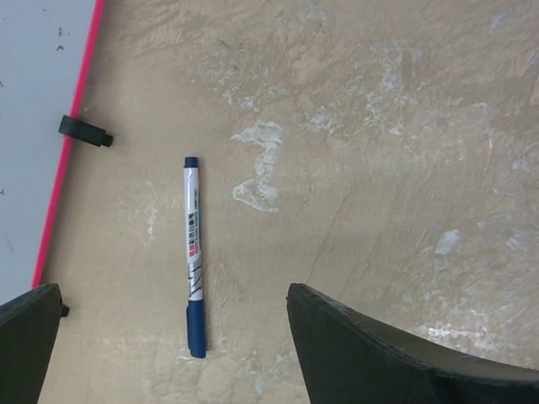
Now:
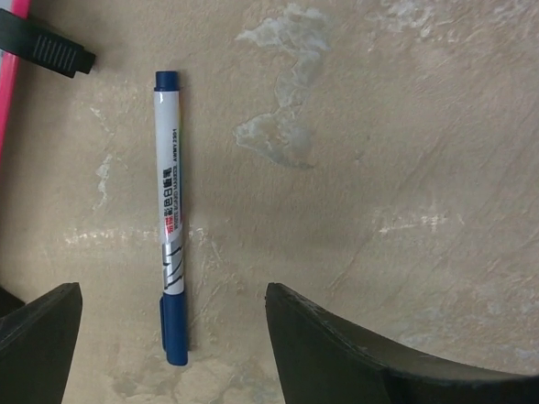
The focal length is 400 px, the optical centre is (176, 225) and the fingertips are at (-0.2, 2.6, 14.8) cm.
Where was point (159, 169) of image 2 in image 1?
[186, 214]
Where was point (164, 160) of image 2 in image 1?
[189, 208]
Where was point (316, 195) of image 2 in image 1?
[284, 227]
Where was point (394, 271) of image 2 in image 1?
[339, 276]
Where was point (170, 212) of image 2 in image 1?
[193, 241]
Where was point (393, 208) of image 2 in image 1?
[331, 233]
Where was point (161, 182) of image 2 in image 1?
[187, 222]
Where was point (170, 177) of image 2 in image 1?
[192, 219]
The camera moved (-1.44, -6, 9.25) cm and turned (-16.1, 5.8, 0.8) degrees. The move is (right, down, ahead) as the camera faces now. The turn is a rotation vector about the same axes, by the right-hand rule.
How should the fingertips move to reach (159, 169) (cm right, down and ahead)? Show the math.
Same point in image 1: (186, 214)
Lens distortion: small
With the camera's turn undone = (186, 214) rotated by (16.1, -5.8, -0.8) degrees = (144, 97)
Disparity in y = 97 - 169 = -72 px
Pixels from centre = 97 - 225 = -128 px
Depth = (focal length * move down - pixels from centre * move ahead) / disparity = (400 * (-6) - (-128) * 9.25) / (-72) = (-2400 - (-1184)) / (-72) = -1216 / (-72) = 16.9 cm
Right of the camera = (x - centre x) * depth / focal length = (159 - 176) * 16.9 / 400 = -0.7 cm
Down from the camera = (y - centre y) * depth / focal length = (169 - 225) * 16.9 / 400 = -2.4 cm
Offset = (right, down, depth) - fingertips = (-0.7, -2.4, 16.9) - (-0.2, 2.6, 14.8) = (-0.5, -5.0, 2.1) cm
Between the fingers? no
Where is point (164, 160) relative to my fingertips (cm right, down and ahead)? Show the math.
Same point in image 1: (189, 208)
Lens distortion: small
With the camera's turn undone = (189, 208) rotated by (16.1, -5.8, -0.8) degrees = (147, 91)
Disparity in y = 91 - 160 = -69 px
Pixels from centre = 91 - 225 = -134 px
Depth = (focal length * move down - pixels from centre * move ahead) / disparity = (400 * (-6) - (-134) * 9.25) / (-69) = (-2400 - (-1239.5)) / (-69) = -1160.5 / (-69) = 16.8 cm
Right of the camera = (x - centre x) * depth / focal length = (164 - 176) * 16.8 / 400 = -0.5 cm
Down from the camera = (y - centre y) * depth / focal length = (160 - 225) * 16.8 / 400 = -2.7 cm
Offset = (right, down, depth) - fingertips = (-0.5, -2.7, 16.8) - (-0.2, 2.6, 14.8) = (-0.3, -5.3, 2.0) cm
Between the fingers? no
